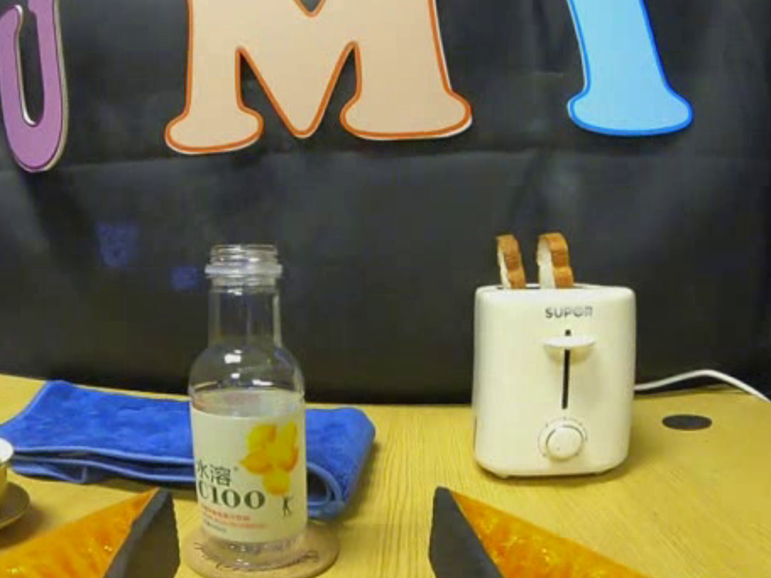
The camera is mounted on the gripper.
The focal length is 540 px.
Suppose you trimmed away the left half of the picture. Would most of the white toaster remain?
Yes
If the photo were rotated a quarter turn clockwise, would the white toaster end up nearer the bottom or top?
Bottom
With pixel columns counted from the left edge, is the bottle near [244, 377]'s column minus the centre column positive or negative?
Negative
